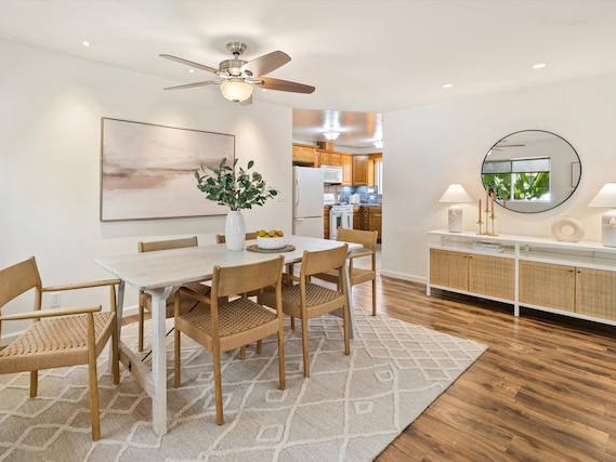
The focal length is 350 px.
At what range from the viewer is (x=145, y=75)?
11.3ft

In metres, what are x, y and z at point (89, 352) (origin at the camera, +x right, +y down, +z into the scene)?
(-1.05, 0.58, 1.70)

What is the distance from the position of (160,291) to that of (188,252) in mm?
828

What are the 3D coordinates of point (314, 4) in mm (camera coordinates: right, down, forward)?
(40, -1371, 2139)

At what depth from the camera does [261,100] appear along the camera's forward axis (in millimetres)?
4388

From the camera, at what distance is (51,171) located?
2.98 m

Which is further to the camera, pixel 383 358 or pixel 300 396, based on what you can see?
pixel 383 358

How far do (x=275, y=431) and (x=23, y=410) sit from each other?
143cm

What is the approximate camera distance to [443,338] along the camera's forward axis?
2969 mm

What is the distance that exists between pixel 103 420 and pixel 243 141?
10.5ft

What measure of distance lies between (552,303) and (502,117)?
206 centimetres

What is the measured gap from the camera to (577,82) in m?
3.43

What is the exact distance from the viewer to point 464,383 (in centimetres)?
227

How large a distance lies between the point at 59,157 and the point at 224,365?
2.24 meters

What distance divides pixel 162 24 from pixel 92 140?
1.37 m

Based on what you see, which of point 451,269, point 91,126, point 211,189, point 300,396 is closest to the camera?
point 300,396

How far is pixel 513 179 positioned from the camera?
3.89 m

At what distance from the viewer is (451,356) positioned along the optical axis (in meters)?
2.63

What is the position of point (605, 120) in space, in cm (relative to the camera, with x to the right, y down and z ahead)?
(281, -104, 330)

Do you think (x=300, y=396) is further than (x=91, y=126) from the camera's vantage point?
No

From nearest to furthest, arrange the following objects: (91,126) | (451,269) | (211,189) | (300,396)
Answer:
(300,396) < (211,189) < (91,126) < (451,269)

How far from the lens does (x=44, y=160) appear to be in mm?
2941

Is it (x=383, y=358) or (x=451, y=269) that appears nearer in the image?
(x=383, y=358)
